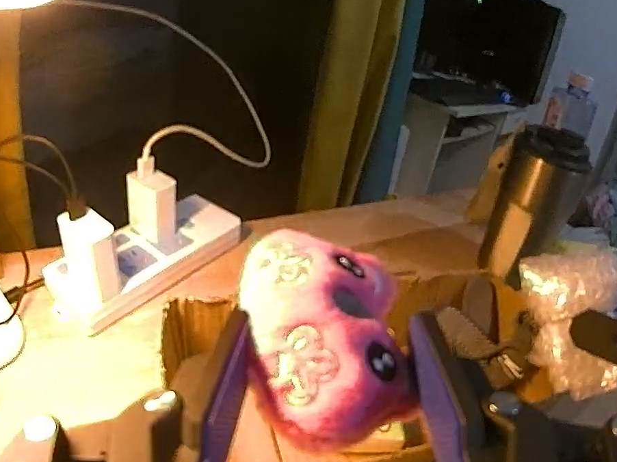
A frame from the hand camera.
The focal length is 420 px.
What's the minimum gripper opening that fits around the plush?

1.4in

